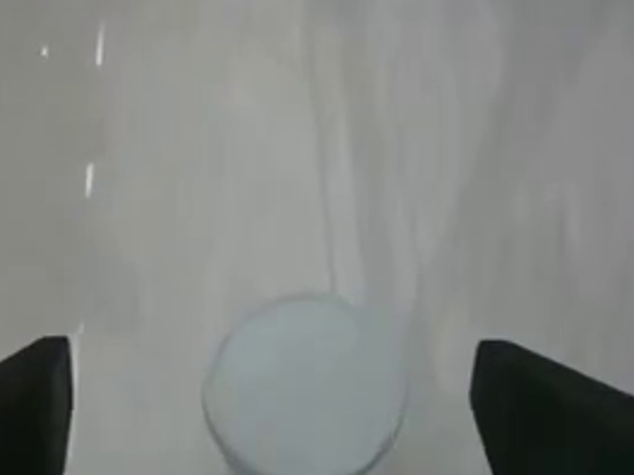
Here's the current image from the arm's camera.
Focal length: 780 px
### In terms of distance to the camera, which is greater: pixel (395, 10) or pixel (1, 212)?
pixel (395, 10)

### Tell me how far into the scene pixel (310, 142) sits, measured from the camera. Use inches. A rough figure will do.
8

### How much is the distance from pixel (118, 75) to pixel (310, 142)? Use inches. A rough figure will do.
2

